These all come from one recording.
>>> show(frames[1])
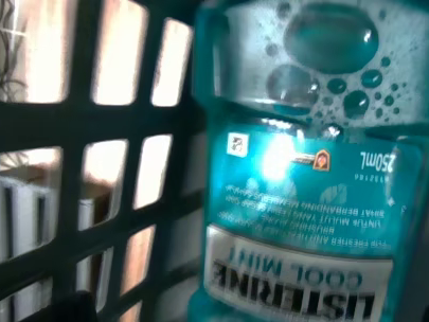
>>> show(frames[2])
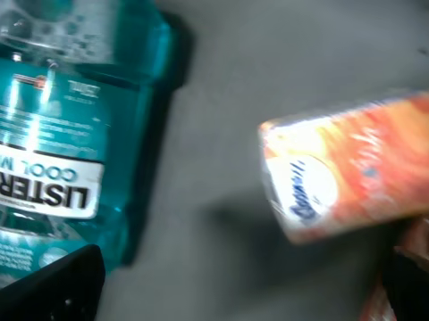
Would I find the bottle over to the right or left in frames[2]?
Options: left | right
left
